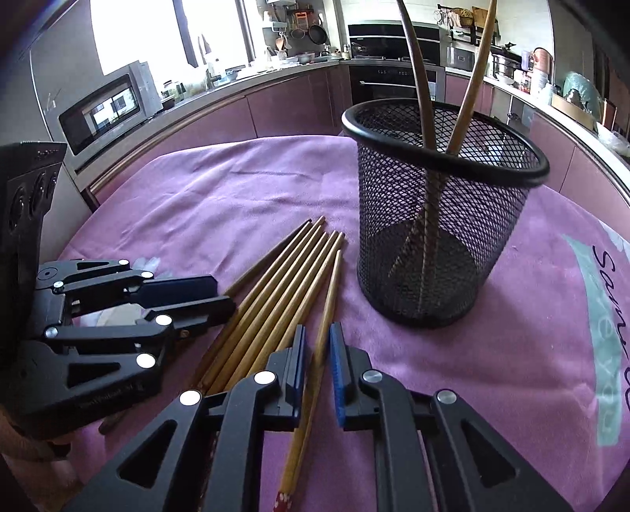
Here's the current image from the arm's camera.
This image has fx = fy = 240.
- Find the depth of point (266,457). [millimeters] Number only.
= 89
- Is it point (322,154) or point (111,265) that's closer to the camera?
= point (111,265)
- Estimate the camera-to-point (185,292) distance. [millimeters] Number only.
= 133
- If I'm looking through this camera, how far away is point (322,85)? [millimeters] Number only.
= 1407
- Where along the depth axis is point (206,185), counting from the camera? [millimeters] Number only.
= 255
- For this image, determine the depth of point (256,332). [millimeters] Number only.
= 131
